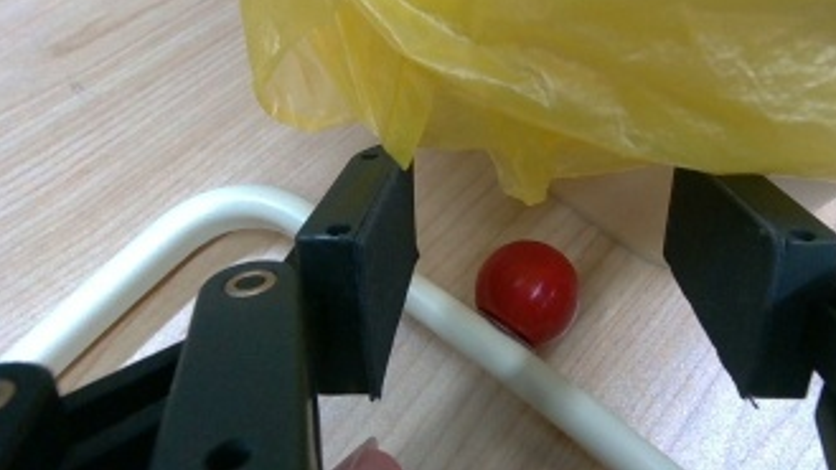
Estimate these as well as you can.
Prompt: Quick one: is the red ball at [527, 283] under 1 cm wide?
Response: No.

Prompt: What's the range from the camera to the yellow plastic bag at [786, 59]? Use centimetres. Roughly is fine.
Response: 7

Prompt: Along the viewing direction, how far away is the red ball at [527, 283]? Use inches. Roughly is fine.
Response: 5

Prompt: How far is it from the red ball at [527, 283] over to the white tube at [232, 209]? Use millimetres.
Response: 75

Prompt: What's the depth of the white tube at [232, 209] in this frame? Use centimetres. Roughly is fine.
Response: 14

